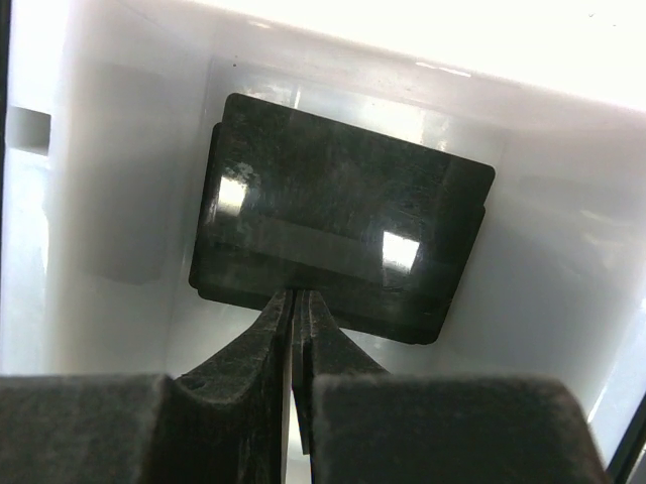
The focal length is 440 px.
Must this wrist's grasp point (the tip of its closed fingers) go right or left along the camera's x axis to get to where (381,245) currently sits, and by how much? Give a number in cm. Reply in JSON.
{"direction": "right", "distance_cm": 2.8}

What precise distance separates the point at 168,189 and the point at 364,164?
62mm

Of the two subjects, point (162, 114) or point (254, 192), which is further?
point (254, 192)

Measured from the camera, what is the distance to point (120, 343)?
0.121 m

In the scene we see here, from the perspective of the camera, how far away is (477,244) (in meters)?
0.146

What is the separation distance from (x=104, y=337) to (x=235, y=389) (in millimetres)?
59

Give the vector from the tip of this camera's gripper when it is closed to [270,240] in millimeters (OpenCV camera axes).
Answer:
(-9, -20, -3)

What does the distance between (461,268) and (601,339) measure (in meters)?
0.066

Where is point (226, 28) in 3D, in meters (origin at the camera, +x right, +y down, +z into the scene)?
(-0.028, -0.062, 0.126)

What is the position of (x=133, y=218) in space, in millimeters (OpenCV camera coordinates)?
(-48, -6, 109)

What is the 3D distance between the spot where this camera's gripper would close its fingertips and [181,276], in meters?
0.042

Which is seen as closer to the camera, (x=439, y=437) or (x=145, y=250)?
(x=439, y=437)

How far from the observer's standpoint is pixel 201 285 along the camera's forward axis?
151mm

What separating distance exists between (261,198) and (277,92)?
0.034 m

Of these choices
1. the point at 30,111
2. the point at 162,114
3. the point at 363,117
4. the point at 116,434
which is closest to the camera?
the point at 116,434

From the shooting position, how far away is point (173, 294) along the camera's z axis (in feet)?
0.509

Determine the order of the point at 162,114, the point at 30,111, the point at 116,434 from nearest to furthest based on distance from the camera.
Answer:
1. the point at 116,434
2. the point at 30,111
3. the point at 162,114

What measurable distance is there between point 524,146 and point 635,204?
0.053m

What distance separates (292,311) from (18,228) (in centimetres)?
7.4

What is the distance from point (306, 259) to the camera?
0.485ft

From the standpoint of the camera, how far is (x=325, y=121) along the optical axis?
138mm

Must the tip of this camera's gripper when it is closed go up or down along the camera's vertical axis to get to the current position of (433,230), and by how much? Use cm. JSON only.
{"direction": "up", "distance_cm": 2.3}

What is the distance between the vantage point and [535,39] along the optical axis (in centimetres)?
6.6

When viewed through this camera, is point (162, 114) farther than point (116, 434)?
Yes

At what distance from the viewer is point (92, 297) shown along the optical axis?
0.314 ft

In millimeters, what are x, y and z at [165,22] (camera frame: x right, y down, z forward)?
(-36, -50, 98)

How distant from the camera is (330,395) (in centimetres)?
3.4
